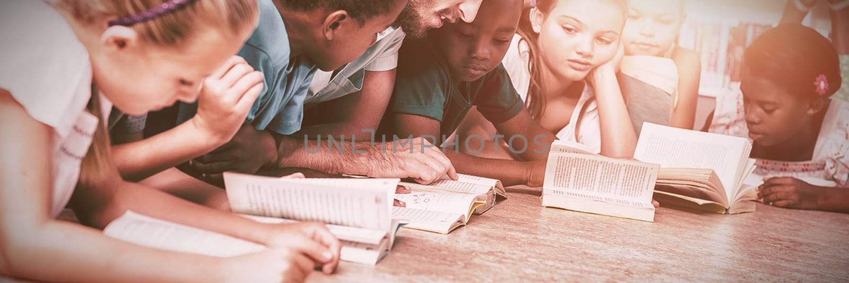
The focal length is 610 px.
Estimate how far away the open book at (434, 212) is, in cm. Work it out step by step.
Opposite edges: (393, 209), (472, 213)
Actual span ≈ 25.8 cm
Span in pixels = √((472 − 393)² + (213 − 209)²) = 79 px
Depth = focal length × actual span / span in pixels = 610 × 25.8 / 79 = 199.2 cm
